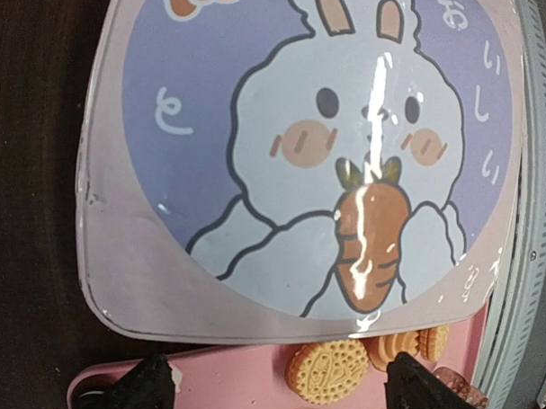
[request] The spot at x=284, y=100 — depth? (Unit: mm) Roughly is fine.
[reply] 83 mm
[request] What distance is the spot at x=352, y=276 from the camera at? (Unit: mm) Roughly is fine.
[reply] 96 mm
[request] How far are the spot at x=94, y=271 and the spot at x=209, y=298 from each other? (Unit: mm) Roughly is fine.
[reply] 36 mm
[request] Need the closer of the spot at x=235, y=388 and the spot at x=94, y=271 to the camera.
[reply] The spot at x=94, y=271
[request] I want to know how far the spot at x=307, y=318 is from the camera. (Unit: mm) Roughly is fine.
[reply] 95 mm
